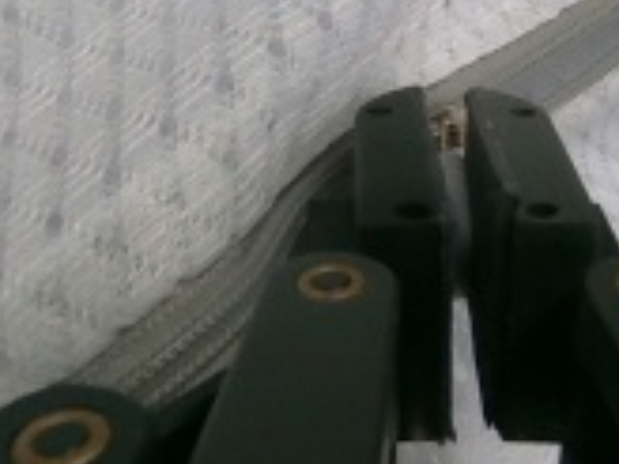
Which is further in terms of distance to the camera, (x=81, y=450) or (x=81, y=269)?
(x=81, y=269)

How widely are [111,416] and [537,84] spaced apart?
0.09 metres

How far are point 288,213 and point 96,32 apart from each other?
0.03 meters

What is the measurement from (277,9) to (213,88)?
15mm

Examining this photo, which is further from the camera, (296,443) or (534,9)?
(534,9)

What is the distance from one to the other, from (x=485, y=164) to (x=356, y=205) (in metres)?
0.02

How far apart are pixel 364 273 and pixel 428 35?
0.06 m

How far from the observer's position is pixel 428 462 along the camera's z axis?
10.3 centimetres

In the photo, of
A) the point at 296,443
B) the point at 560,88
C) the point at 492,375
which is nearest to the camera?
the point at 296,443

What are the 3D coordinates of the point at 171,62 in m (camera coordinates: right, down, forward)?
(-0.016, -0.020, 0.099)

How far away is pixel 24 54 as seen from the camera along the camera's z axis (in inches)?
3.94

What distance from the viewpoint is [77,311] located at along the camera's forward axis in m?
0.09

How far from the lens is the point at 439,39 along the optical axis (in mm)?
126

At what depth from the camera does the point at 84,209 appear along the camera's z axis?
3.60 inches

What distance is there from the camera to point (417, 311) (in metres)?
0.09

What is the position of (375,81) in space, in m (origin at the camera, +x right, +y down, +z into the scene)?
(0.010, -0.022, 0.118)

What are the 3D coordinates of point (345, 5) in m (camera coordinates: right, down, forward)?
(0.005, -0.031, 0.112)

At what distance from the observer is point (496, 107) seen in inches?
4.07

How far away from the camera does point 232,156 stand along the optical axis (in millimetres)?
100

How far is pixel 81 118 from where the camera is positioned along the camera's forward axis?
93 millimetres

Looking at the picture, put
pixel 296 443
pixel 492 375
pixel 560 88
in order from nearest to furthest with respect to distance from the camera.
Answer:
1. pixel 296 443
2. pixel 492 375
3. pixel 560 88

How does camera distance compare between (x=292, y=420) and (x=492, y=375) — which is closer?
(x=292, y=420)
